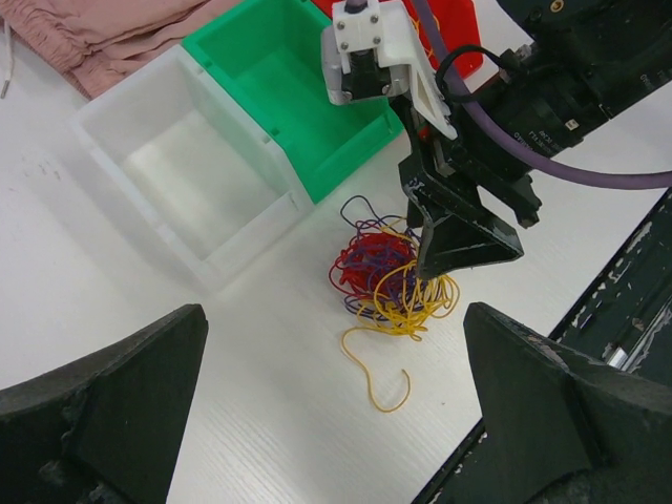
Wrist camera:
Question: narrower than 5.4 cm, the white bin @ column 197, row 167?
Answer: no

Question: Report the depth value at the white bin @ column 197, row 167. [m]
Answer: Roughly 0.448 m from the viewpoint.

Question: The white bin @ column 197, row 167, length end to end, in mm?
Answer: I'd say 184 mm.

